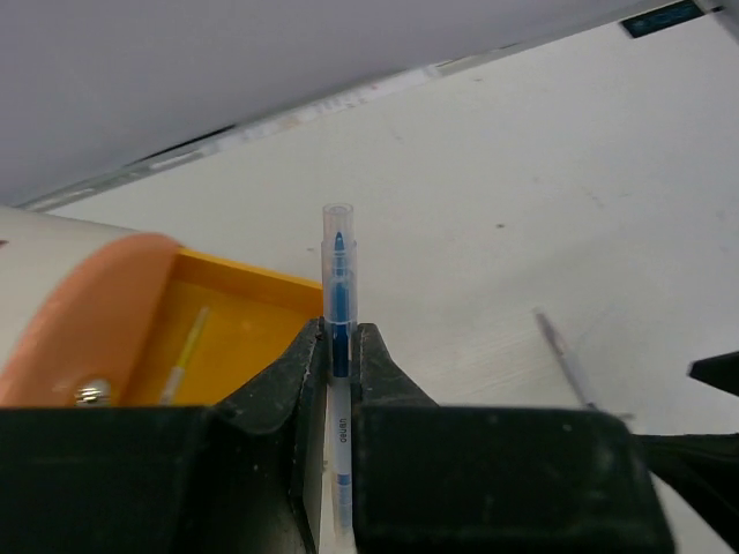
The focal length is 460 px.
- What's the distance from my viewpoint to the yellow drawer at pixel <243, 276>, in mm? Answer in JSON.
- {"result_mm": 321}
- what is distance of the spot at <500, 121> to the camera
[mm] Answer in JSON.
- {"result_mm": 539}
- The spot at <603, 285> and the spot at <292, 177>: which is further from the camera? Answer in JSON.
- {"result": "spot at <292, 177>"}
- From the camera, how far is the spot at <575, 211>, in mm? Answer in JSON.
- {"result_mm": 491}
- From this vantage point, how far off is the spot at <380, 248>, in mm? Answer in JSON.
- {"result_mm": 491}
- At what distance from the camera does the spot at <201, 106> appear, in mm? Answer in JSON.
- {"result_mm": 540}
- I'd like the distance from the camera to the spot at <230, 149>. [mm] Answer in JSON.
- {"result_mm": 553}
